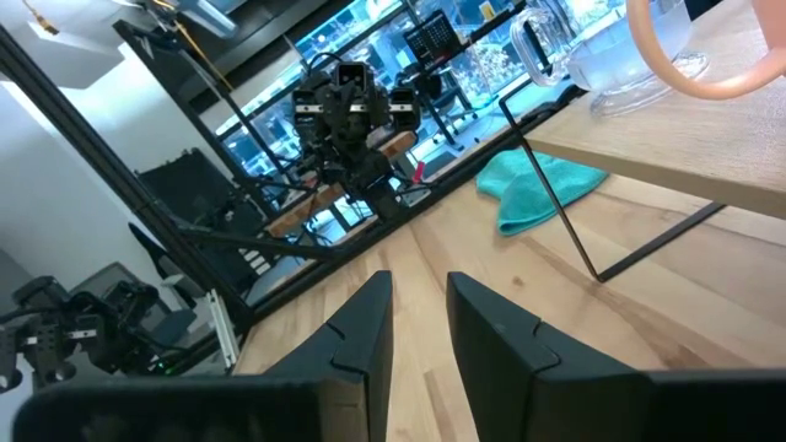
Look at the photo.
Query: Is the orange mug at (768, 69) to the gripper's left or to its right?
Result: right
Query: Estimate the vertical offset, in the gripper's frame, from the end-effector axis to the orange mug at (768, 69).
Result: up: 0.057 metres
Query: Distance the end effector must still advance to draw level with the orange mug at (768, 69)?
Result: 0.044 metres
